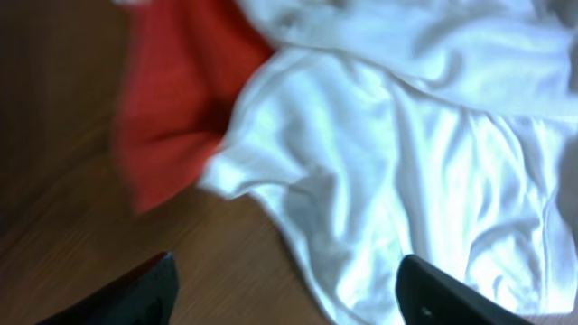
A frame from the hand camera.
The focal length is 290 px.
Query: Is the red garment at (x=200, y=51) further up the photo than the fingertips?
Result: yes
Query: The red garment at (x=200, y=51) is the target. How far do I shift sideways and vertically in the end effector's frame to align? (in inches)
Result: 2.2 inches left, 2.3 inches up
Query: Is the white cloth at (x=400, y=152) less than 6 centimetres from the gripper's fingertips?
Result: no
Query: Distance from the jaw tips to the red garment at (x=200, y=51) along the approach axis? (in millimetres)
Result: approximately 128 millimetres
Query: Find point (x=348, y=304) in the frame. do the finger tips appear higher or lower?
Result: higher
